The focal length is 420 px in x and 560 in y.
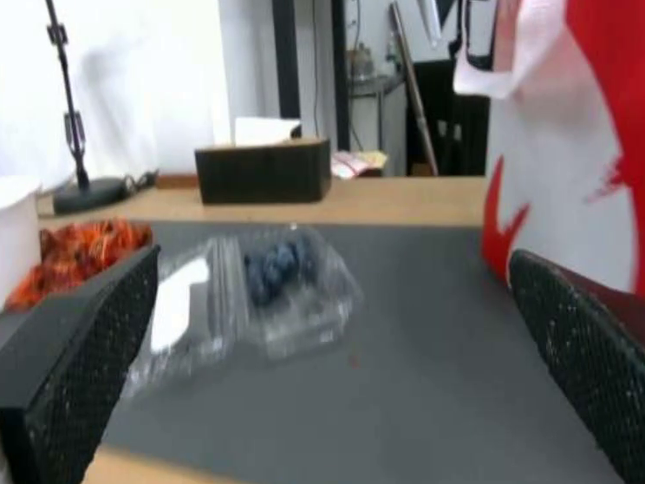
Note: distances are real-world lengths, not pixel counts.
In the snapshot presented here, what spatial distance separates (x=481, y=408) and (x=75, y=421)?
271mm

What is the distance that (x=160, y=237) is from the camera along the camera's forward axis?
639 mm

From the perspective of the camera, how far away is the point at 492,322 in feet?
1.23

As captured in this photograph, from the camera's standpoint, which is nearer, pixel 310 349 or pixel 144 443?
pixel 144 443

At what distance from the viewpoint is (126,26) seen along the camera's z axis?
910 mm

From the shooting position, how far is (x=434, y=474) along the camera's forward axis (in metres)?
0.25

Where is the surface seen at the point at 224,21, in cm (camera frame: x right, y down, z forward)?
(-21.0, -35.3, 88.2)

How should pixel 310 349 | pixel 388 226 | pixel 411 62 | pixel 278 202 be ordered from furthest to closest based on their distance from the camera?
pixel 411 62 > pixel 278 202 > pixel 388 226 > pixel 310 349

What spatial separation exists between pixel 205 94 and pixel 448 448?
756mm

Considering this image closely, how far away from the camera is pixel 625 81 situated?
22.4cm

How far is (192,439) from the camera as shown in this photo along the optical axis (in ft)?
0.93

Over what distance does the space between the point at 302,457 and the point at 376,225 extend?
369 millimetres

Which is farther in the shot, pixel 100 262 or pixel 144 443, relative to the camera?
pixel 100 262

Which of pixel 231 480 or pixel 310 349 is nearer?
pixel 231 480

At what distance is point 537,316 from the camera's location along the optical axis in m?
0.11

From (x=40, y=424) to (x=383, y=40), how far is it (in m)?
2.74

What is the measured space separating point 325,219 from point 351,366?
0.32m

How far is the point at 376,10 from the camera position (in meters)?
2.56

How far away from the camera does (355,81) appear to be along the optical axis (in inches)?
70.60

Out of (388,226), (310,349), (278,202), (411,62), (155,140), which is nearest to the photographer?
(310,349)

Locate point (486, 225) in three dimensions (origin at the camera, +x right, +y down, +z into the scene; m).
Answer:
(0.171, -0.013, 0.449)

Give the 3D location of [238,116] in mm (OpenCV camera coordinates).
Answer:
(-190, -213, 946)

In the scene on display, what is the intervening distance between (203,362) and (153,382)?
0.04 meters
